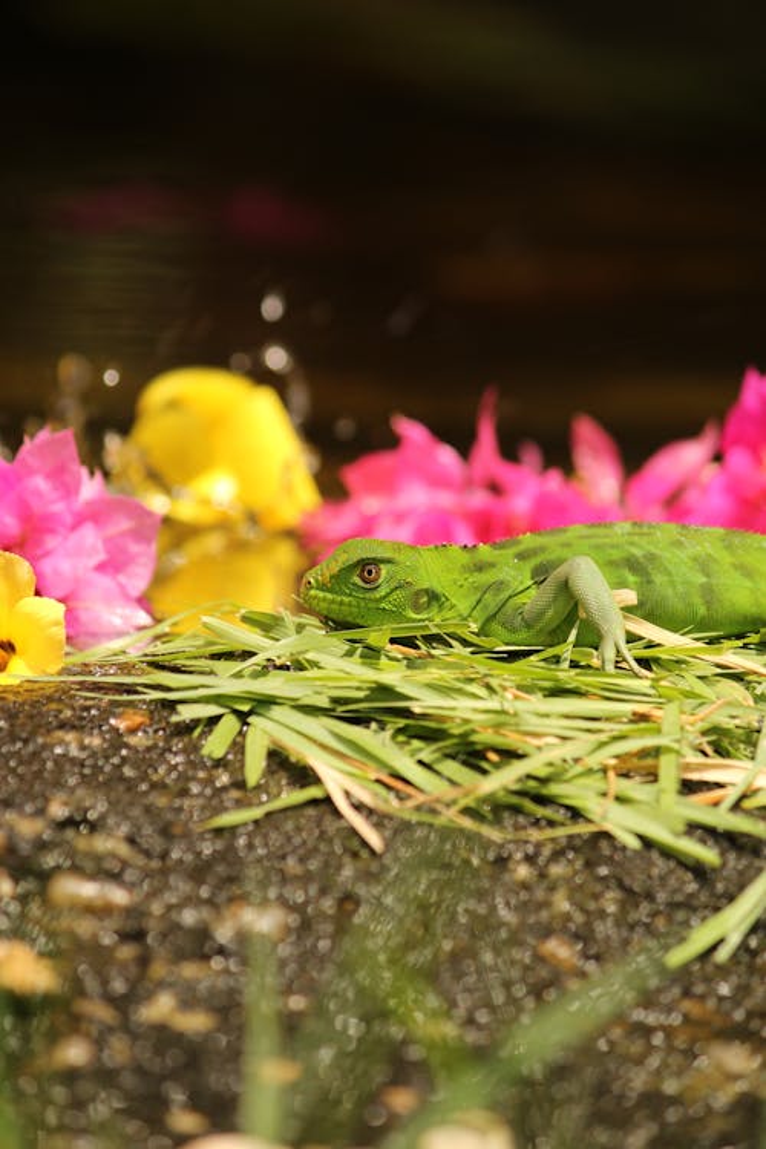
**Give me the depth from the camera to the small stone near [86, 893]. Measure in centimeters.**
36.8 centimeters

